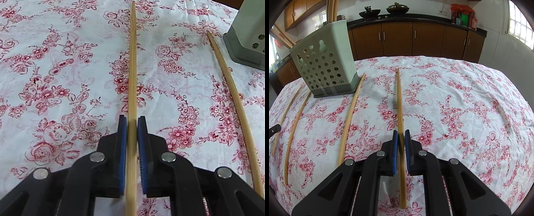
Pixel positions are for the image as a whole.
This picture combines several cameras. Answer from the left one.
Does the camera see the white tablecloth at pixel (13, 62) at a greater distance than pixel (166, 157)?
yes
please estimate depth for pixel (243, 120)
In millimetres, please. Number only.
149
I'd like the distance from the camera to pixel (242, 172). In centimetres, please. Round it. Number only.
13
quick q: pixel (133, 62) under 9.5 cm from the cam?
no
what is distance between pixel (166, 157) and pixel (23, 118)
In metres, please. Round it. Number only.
0.11
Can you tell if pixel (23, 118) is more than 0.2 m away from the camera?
no
